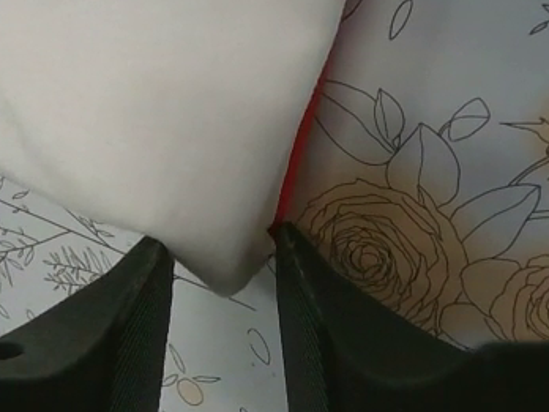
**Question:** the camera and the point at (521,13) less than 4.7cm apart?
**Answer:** no

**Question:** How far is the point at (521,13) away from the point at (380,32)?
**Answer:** 2.6cm

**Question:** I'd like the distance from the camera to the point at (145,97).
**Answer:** 12.7cm

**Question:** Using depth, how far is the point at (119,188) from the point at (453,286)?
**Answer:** 7.6cm

